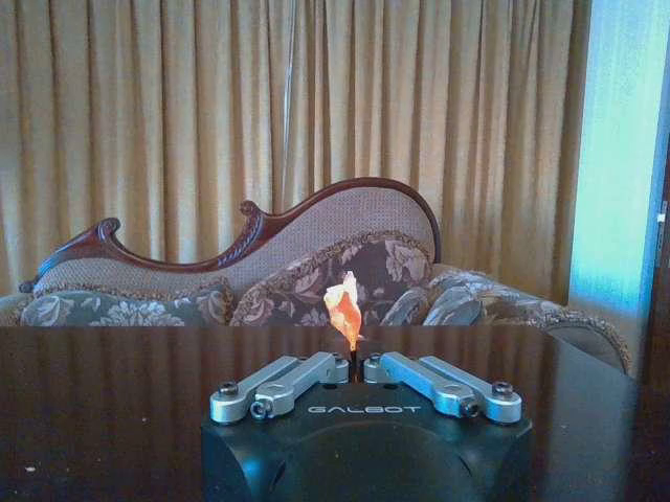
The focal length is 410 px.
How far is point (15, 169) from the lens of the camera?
204.7 centimetres

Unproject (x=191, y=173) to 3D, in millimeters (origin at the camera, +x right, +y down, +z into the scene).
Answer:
(-722, -416, 2112)

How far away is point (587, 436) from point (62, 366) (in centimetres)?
46.3

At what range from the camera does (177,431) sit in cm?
29.2

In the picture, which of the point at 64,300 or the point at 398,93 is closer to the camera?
the point at 64,300

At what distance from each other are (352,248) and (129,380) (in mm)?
1131

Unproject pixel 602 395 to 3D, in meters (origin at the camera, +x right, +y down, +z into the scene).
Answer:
(0.245, 0.129, 0.366)

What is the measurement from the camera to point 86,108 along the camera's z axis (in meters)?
2.043

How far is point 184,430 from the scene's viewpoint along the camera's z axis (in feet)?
0.964

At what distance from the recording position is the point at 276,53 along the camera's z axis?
6.876ft

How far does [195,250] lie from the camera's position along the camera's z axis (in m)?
2.169

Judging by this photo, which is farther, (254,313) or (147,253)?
(147,253)

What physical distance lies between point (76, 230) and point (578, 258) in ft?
8.197

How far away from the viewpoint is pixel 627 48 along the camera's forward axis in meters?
1.628

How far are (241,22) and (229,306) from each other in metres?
1.493

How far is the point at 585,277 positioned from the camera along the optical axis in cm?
184.6

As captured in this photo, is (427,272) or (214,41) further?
(214,41)

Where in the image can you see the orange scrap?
[345,306]
